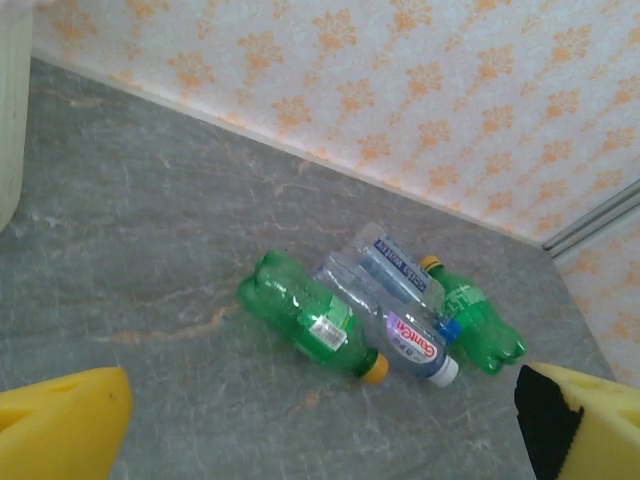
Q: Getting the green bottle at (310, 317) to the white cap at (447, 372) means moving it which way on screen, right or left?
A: Right.
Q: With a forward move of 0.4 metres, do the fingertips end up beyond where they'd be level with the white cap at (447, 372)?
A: Yes.
